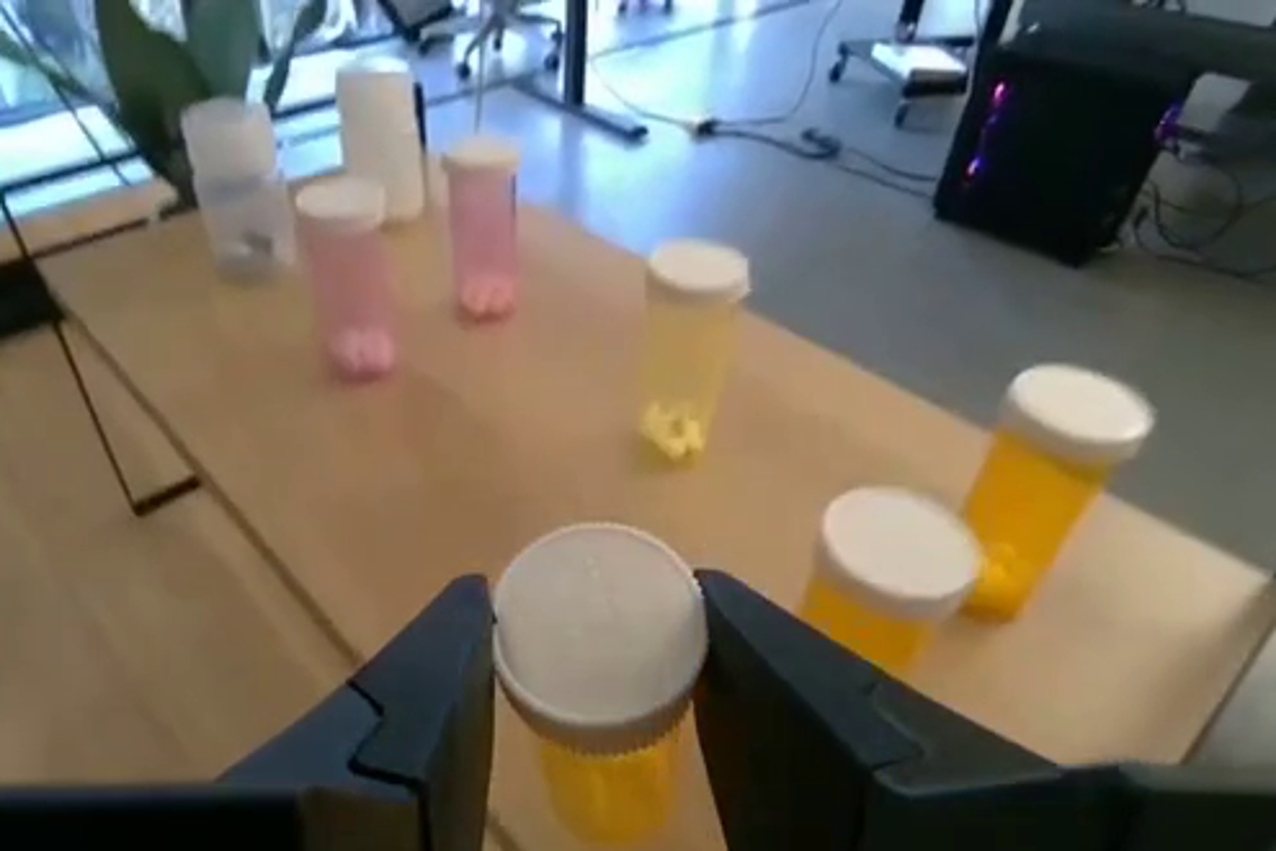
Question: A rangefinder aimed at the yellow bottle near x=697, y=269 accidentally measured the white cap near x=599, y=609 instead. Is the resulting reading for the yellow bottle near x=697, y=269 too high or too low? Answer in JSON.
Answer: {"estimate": "too low"}

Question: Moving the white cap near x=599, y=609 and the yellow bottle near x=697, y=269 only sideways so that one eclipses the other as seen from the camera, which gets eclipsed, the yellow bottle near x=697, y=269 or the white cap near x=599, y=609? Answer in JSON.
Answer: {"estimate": "the yellow bottle"}

